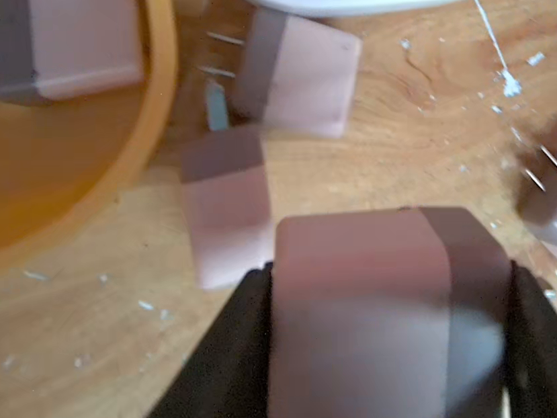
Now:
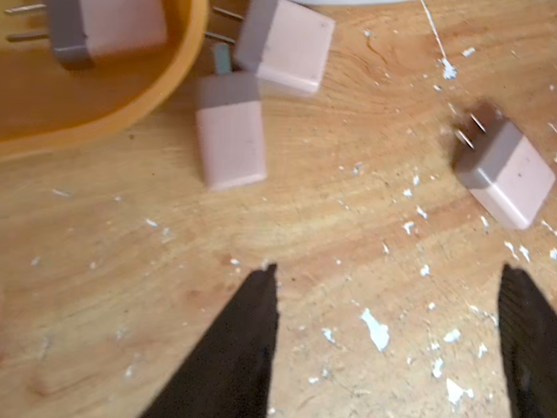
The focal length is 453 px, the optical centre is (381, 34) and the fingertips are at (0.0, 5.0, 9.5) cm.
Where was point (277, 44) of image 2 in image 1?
[287, 79]
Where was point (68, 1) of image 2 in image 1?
[16, 29]
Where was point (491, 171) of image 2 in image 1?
out of view
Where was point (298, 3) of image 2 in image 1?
[313, 19]
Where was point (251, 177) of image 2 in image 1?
[254, 264]
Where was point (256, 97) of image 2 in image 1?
[260, 160]
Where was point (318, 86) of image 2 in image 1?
[343, 124]
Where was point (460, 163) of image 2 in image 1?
[529, 209]
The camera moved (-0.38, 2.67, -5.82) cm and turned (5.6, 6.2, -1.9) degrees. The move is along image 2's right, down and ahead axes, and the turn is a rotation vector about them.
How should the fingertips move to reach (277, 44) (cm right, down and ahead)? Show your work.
In image 1: (287, 79)
Lens distortion: small
Corrected for the turn = (287, 79) rotated by (-5.6, -6.2, 1.9) degrees = (230, 122)
Disparity in y = 122 - 44 = 78 px
Pixels from centre = 122 - 34 = 88 px
Depth = (focal length * move down - pixels from centre * move ahead) / disparity = (453 * 2.67 - 88 * (-5.82)) / 78 = (1209.51 - (-512.16)) / 78 = 1721.67 / 78 = 22.1 cm
Right of the camera = (x - centre x) * depth / focal length = (277 - 381) * 22.1 / 453 = -5.1 cm
Down from the camera = (y - centre y) * depth / focal length = (44 - 34) * 22.1 / 453 = 0.5 cm
Offset = (right, down, depth) - fingertips = (-5.1, 0.5, 22.1) - (0.0, 5.0, 9.5) = (-5.1, -4.5, 12.6) cm
Is that point where the fingertips would close? no
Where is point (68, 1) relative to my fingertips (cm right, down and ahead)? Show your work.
In image 1: (16, 29)
Lens distortion: small
Corrected for the turn = (16, 29) rotated by (-5.6, -6.2, 1.9) degrees = (-74, 61)
Disparity in x = -74 - 68 = -142 px
Pixels from centre = -74 - 381 = -455 px
Depth = (focal length * move right - pixels from centre * move ahead) / disparity = (453 * (-0.38) - (-455) * (-5.82)) / (-142) = (-172.14 - 2648.1) / (-142) = -2820.24 / (-142) = 19.9 cm
Right of the camera: about -13.8 cm
Down from the camera: about -1.3 cm
Offset = (right, down, depth) - fingertips = (-13.8, -1.3, 19.9) - (0.0, 5.0, 9.5) = (-13.8, -6.3, 10.4) cm
Is that point where the fingertips would close? no
